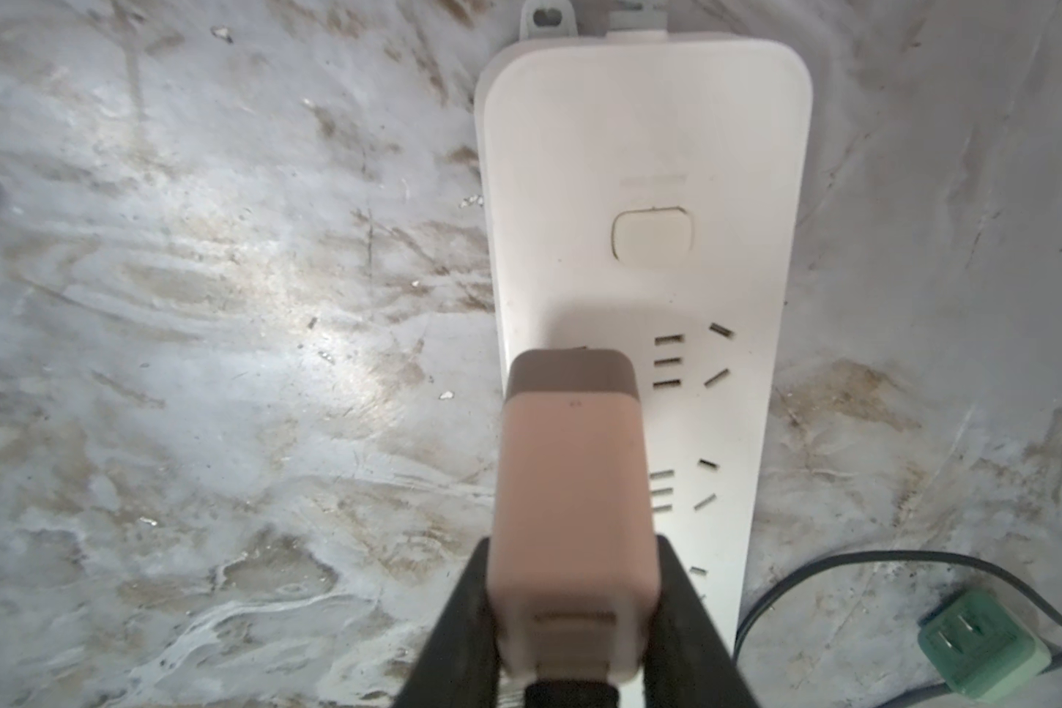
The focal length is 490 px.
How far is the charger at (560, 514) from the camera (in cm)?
7.3
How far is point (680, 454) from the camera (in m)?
0.139
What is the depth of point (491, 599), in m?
0.071
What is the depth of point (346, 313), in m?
0.139
